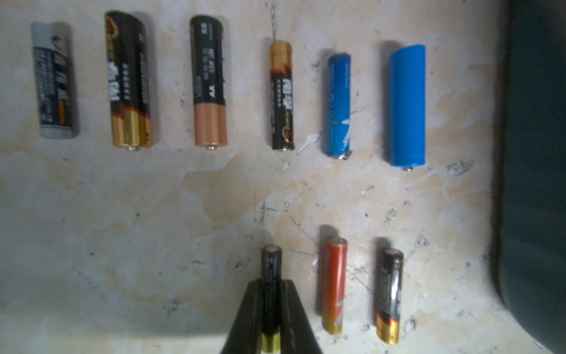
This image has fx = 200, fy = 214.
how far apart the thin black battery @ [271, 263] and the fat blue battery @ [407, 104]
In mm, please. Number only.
89

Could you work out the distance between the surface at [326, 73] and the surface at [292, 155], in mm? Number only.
40

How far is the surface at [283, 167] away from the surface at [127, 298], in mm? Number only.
98

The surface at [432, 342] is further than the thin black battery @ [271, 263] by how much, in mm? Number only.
21

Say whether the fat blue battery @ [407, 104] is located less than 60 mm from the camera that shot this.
no

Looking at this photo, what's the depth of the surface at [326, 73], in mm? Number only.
95

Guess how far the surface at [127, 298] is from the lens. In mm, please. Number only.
97

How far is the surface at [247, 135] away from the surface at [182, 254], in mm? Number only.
63

